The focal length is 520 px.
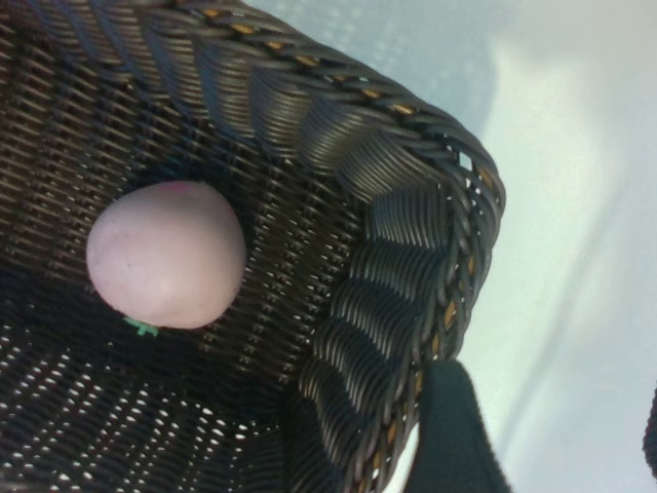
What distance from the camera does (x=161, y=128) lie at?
25.8cm

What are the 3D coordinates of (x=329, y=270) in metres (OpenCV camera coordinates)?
(-0.001, 0.018, 0.265)

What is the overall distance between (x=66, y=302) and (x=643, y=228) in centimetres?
29.1

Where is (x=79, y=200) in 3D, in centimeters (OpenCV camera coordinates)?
(-12.5, -1.7, 26.3)

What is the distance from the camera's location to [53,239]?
10.43 inches

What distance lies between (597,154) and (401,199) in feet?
0.367

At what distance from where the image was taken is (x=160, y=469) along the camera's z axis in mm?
238

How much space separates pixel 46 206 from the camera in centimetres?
26.3

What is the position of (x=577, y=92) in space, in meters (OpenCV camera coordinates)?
(0.121, -0.070, 0.263)

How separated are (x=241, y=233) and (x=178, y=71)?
7.7cm

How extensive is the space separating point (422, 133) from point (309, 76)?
45mm

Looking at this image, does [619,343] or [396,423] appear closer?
[396,423]

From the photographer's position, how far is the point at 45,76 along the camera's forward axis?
253 millimetres

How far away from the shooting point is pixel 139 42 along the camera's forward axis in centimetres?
21.5

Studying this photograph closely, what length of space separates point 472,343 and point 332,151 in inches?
4.82

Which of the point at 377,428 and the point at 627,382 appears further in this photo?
the point at 627,382

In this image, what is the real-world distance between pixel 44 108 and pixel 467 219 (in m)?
0.206

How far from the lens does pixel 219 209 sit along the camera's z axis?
23.9 centimetres

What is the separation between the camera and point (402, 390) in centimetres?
19.4

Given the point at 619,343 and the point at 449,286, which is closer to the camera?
the point at 449,286

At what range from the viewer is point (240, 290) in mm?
267
